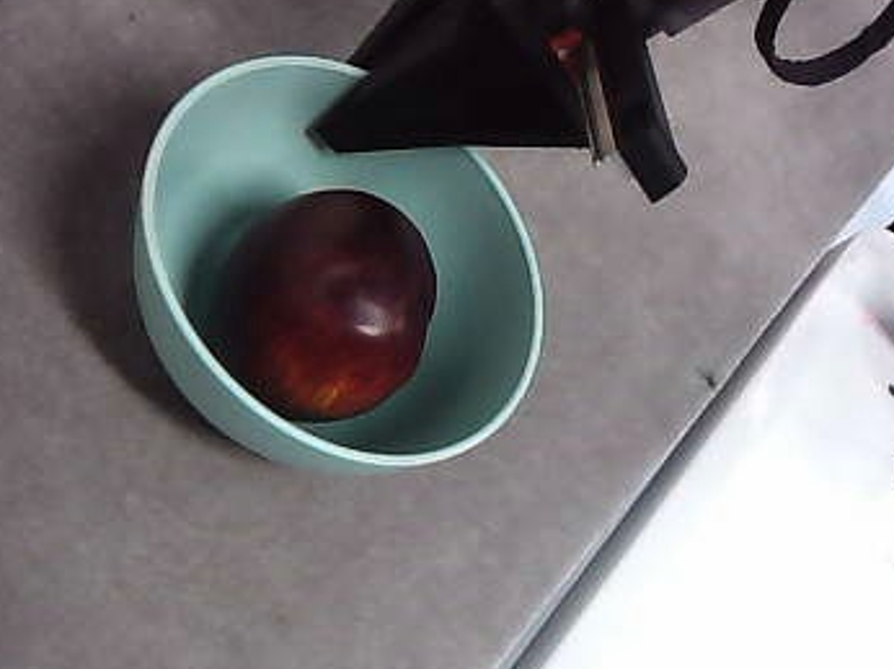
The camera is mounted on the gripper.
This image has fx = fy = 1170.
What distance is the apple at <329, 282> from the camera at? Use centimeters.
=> about 30.6 centimeters
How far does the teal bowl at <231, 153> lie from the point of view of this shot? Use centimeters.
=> about 33.7 centimeters
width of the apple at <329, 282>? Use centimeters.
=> about 5.7 centimeters
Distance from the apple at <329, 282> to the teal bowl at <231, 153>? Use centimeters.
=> about 6.1 centimeters
